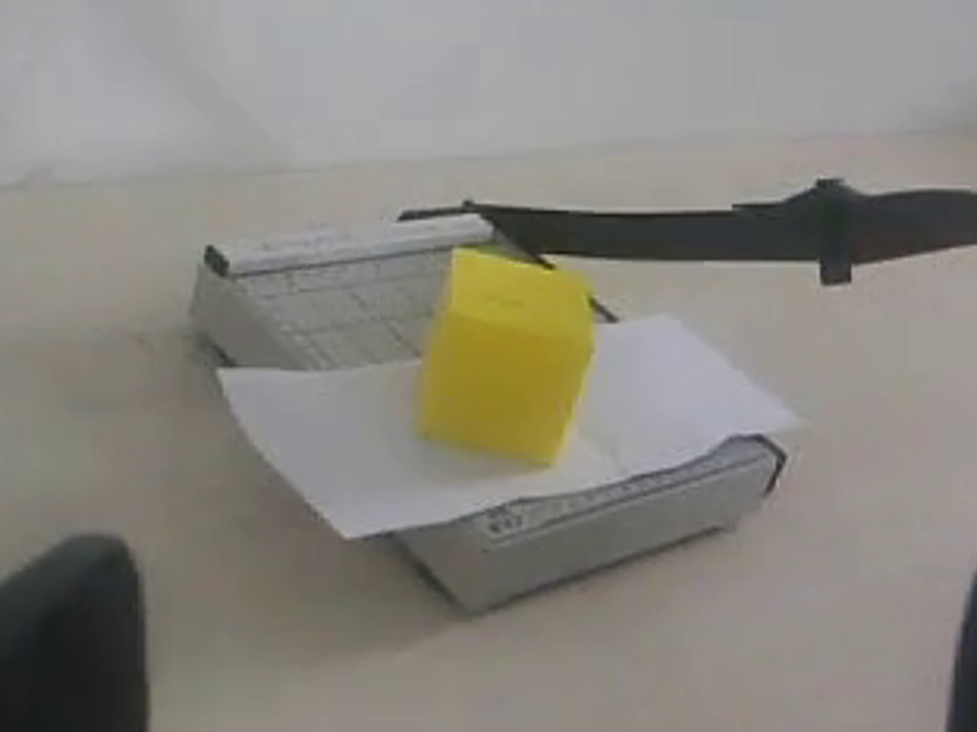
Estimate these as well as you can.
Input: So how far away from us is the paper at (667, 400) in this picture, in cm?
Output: Estimated at 71.1 cm.
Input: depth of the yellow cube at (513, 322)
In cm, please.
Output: About 61.0 cm.
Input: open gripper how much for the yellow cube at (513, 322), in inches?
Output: About 2.6 in, judging by the image.
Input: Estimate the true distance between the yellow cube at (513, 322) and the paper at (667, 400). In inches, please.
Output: Estimated: 5.1 in.
